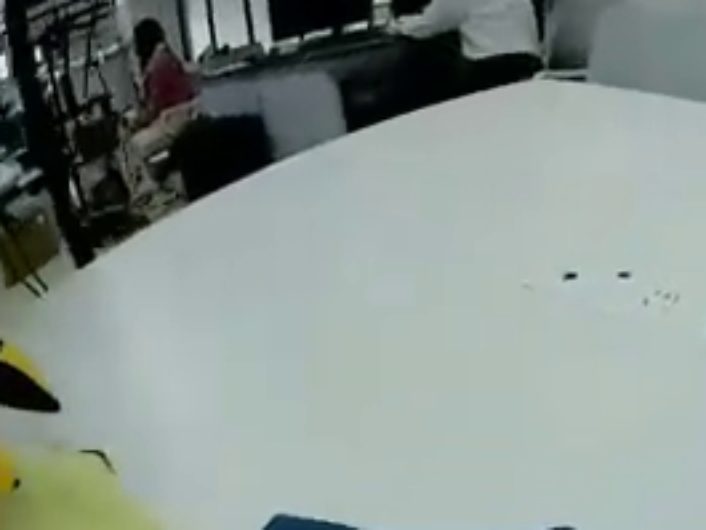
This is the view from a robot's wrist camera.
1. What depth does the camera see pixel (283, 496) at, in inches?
8.9
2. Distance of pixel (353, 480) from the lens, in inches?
8.8
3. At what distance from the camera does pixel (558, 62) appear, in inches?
80.9
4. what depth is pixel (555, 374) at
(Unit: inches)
9.9
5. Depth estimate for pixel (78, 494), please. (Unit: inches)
10.2
